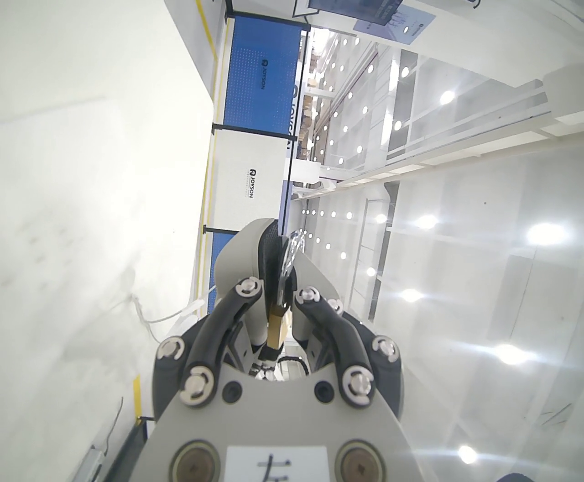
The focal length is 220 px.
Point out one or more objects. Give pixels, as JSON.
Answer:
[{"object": "shackle", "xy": [289, 254]}]

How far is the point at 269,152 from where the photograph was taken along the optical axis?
2856mm

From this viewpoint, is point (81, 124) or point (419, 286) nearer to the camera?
point (81, 124)

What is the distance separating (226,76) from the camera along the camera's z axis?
8.465 feet

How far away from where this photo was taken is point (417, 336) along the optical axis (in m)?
5.936

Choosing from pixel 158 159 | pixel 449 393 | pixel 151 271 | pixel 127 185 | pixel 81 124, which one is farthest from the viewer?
pixel 449 393

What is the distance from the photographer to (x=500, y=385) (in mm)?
3924

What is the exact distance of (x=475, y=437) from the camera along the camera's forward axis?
4.208 m

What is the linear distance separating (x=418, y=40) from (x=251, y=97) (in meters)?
2.085

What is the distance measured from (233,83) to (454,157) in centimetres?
521.7

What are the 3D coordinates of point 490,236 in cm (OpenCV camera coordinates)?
(433.5, -9.5, 436.3)

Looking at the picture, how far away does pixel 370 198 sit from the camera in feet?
26.316

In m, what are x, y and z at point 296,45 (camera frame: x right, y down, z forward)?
(0.156, -2.398, 2.568)

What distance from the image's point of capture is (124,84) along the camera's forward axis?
0.224 m

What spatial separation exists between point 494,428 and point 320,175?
8.990m

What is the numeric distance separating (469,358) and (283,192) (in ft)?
18.161

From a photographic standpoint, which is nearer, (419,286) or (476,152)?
(476,152)

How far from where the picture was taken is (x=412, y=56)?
6062 millimetres
